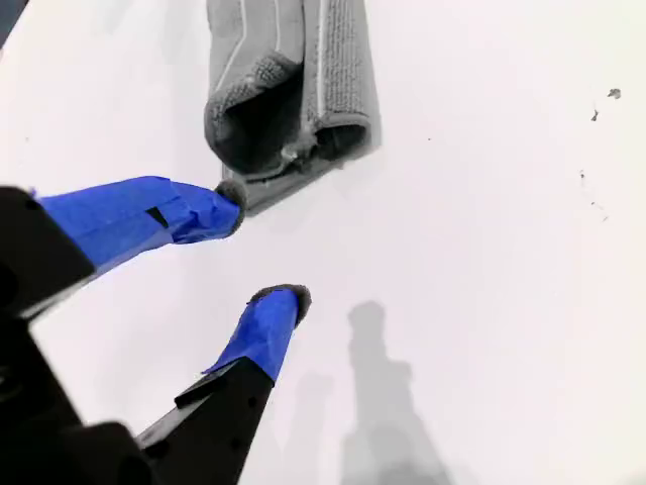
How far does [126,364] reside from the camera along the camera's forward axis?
1.084 ft

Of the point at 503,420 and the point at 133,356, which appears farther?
the point at 133,356

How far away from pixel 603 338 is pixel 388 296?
0.081 meters

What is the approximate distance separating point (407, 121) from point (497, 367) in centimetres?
11.0

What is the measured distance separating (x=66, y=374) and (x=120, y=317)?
0.099m

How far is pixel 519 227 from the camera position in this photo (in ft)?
0.548

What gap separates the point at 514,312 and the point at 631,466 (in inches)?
2.20

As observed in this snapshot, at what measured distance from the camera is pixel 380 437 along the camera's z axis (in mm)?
190

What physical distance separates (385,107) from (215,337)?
161 millimetres

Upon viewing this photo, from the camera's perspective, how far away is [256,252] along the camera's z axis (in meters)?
0.259

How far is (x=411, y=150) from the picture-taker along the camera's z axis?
0.203 m

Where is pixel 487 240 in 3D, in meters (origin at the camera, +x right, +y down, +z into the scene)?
(0.061, -0.001, 0.174)

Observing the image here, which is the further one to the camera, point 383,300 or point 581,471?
point 383,300

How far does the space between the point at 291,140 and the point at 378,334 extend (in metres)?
0.111

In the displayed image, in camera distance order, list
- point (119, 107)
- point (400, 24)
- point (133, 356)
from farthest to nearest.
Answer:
point (119, 107)
point (133, 356)
point (400, 24)

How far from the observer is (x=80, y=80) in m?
0.505

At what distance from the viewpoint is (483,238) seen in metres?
0.175

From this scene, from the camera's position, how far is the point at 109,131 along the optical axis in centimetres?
42.9

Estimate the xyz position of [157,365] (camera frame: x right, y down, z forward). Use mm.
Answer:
(-112, 81, 304)

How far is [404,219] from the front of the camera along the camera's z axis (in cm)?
19.9

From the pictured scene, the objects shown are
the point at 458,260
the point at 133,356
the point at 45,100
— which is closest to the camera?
the point at 458,260

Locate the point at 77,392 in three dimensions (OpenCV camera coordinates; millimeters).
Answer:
(-203, 122, 373)

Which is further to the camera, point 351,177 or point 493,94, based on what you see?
point 351,177
